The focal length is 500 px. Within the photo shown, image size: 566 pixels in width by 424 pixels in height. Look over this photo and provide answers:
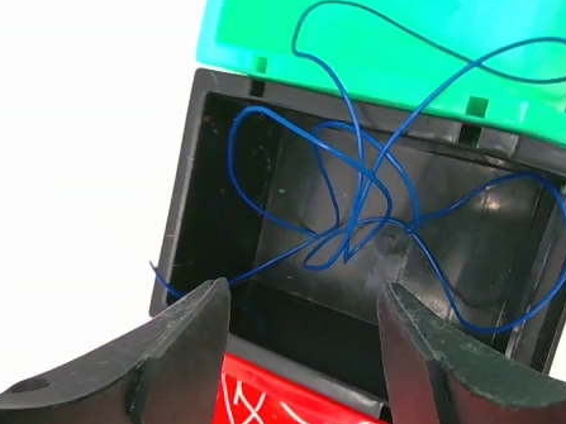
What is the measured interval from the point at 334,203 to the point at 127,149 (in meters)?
0.161

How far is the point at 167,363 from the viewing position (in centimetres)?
9.7

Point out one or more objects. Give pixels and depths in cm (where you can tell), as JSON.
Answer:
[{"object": "red bin", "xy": [293, 413]}, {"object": "green bin", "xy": [419, 0], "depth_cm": 24.9}, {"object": "black bin", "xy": [293, 305], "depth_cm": 28.0}, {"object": "looped blue wire", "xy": [356, 223]}]

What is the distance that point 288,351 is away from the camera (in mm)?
231

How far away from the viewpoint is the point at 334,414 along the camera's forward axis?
0.210m

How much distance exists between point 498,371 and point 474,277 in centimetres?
18.2

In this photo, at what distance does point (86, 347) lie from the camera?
1.233 feet

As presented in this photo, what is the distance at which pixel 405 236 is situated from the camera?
0.849 ft

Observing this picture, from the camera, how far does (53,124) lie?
0.387m

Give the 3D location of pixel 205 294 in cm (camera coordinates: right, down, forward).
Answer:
(-2.0, 2.2, 13.2)

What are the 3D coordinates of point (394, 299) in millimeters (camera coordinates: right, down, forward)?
(28, 22, 123)

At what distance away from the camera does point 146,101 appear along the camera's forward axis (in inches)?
13.41

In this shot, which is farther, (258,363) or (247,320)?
(247,320)

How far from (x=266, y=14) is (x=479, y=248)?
15.5cm

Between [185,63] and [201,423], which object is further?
[185,63]

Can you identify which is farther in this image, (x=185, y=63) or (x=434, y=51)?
(x=185, y=63)

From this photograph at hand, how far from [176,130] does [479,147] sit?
0.684ft

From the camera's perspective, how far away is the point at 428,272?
254 millimetres
